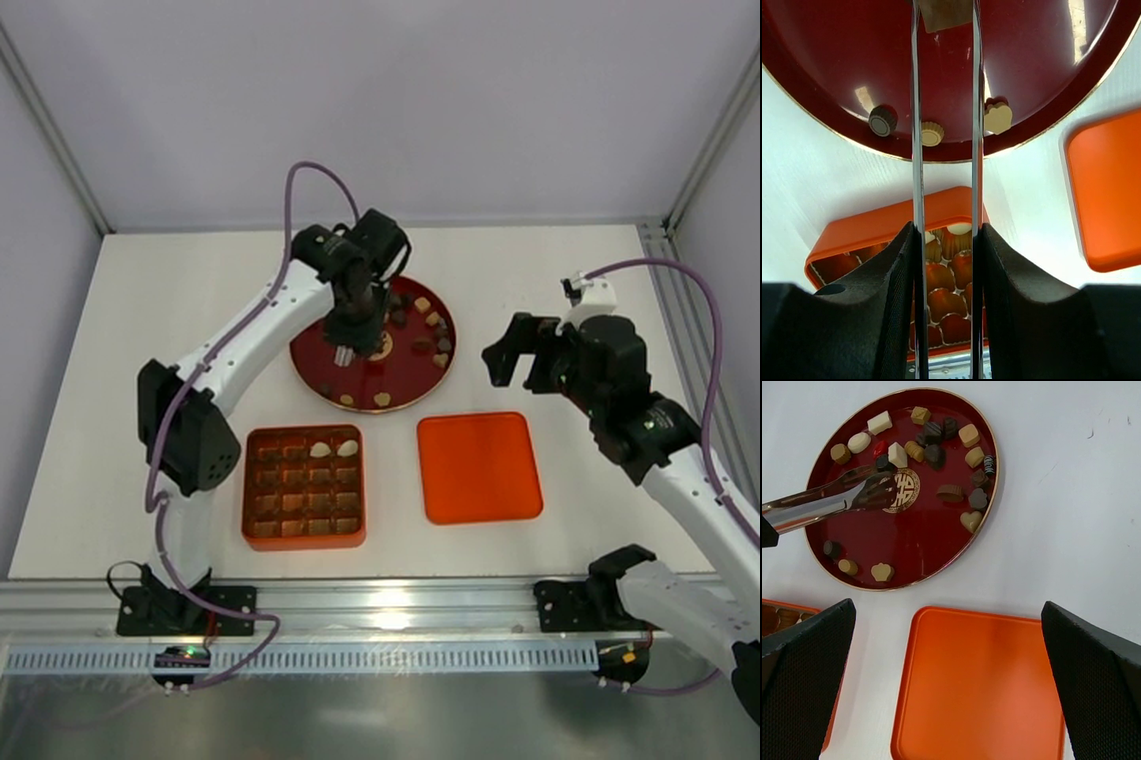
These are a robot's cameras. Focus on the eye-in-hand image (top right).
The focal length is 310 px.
(1) What's the horizontal offset of the box located at <875, 229> from the tool tip in this view in inches? Count right as positive.
Solution: -2.8
(2) Robot self-check: advance 6.1 inches in gripper direction; still short of the box located at <875, 229>? Answer yes or no.
Solution: No
